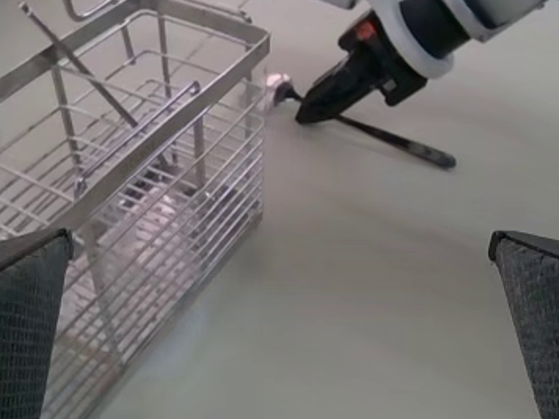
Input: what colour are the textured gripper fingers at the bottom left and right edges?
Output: Dark grey
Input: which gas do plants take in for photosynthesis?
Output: Plants take in carbon dioxide for photosynthesis.
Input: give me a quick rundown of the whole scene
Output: A metal wire basket with some thin utensils in it stands on a pale, plain surface. At the top right, a black and white robot arm reaches down near a dark-handled utensil lying on the surface. Two dark textured gripper fingers show at the left and right edges.
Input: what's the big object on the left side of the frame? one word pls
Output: Basket
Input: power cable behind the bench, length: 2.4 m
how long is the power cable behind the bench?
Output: The power cable behind the bench is 2.4 m long.
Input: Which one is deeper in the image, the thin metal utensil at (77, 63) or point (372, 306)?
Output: point (372, 306)
